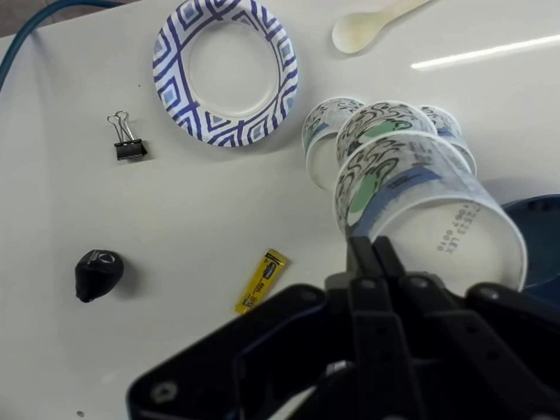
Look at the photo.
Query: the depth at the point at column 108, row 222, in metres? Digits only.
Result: 0.571
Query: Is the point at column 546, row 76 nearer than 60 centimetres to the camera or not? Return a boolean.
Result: True
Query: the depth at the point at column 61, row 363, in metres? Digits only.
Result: 0.685
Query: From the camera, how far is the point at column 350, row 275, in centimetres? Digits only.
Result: 14.6
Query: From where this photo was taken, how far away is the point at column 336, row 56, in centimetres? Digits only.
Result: 45.5
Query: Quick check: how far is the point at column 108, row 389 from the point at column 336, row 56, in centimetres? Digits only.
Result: 61.3
